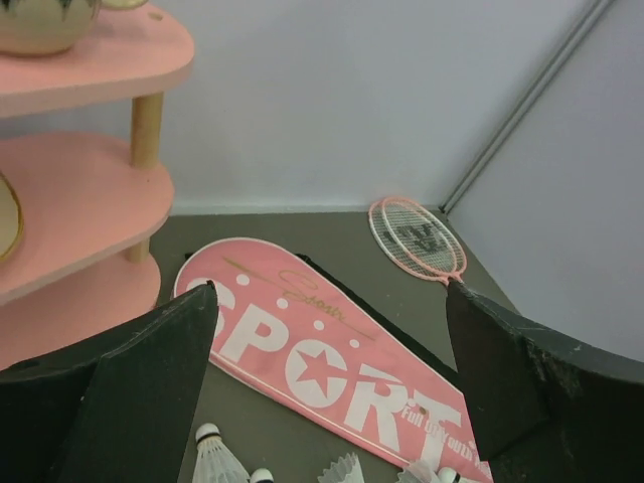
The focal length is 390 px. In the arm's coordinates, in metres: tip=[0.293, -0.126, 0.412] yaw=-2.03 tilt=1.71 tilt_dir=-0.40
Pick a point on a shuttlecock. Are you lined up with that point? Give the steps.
Shuttlecock: pixel (217, 465)
Spot straight below the gripper: below the image
Offset right in the image ≈ 0.006 m
Offset up in the image ≈ 0.050 m
Image right, in the arm's axes = (cos(yaw), sin(yaw)) = (cos(-2.03), sin(-2.03)) = (-0.443, -0.896)
Image up, in the arm's axes = (-sin(yaw), cos(yaw)) = (0.896, -0.443)
Move = offset right × image right + offset up × image up = 0.006 × (-0.443, -0.896) + 0.050 × (0.896, -0.443) = (0.042, -0.028) m
Target = tip + move = (0.293, -0.126) + (0.042, -0.028) = (0.335, -0.154) m
Distance to move = √(0.042² + (-0.028)²) = 0.050 m
Lined up (within 0.02 m)? 0.050 ≥ 0.02, so no
